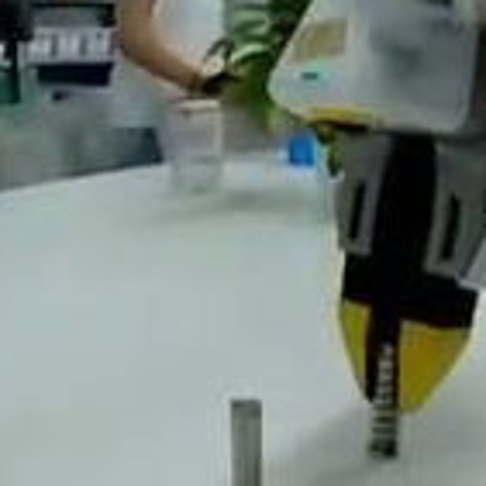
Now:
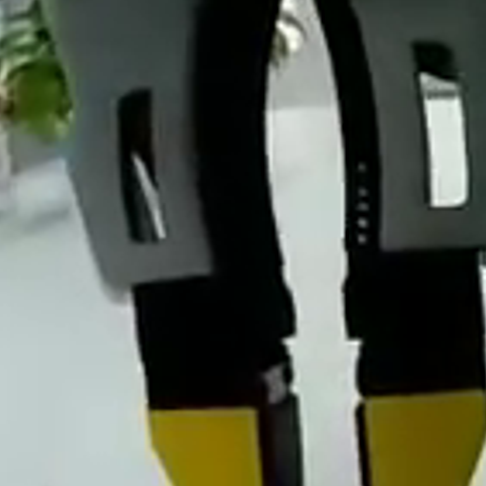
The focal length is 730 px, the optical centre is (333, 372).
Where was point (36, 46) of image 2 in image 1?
[270, 37]
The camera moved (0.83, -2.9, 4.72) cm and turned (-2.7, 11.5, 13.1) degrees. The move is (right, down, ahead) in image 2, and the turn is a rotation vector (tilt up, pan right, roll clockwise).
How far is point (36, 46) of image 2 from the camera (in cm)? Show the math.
Match in image 1: (270, 37)
Lens distortion: too large to triangulate
Depth ≈ 78.7 cm
